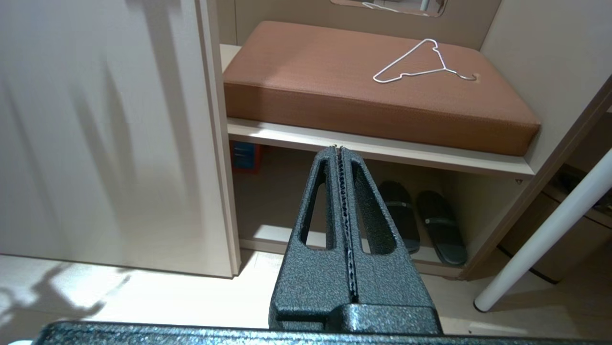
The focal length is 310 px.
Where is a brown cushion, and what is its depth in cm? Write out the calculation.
Position in the image: (344, 91)
Opposite edges: (228, 65), (527, 106)
Size in the image = √((527 − 228)² + (106 − 65)²) = 302 px
Real size ≈ 66.8 cm
Depth = focal length × real size / size in the image = 310 × 66.8 / 302 = 68.6 cm
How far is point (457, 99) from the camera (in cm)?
66.4
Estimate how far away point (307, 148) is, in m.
0.666
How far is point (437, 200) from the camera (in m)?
1.012
